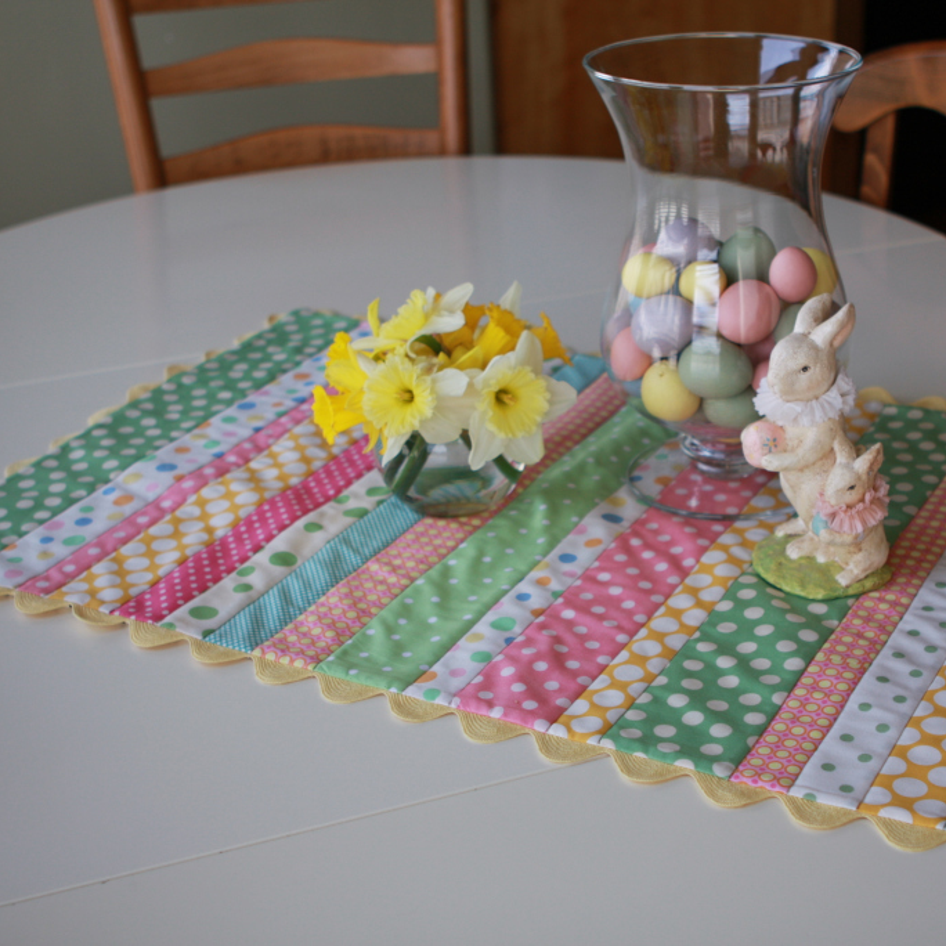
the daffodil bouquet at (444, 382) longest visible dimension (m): 0.160
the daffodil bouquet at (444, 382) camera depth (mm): 1053
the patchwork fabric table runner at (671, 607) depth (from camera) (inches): 41.2
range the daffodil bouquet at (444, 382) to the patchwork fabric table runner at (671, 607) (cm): 19.7
